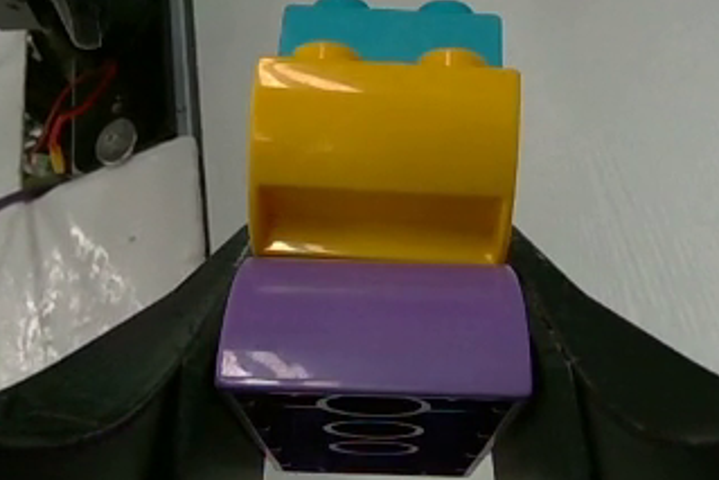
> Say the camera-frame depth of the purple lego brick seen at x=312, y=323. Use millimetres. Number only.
95
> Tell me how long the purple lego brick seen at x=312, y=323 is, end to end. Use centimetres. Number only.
3.3
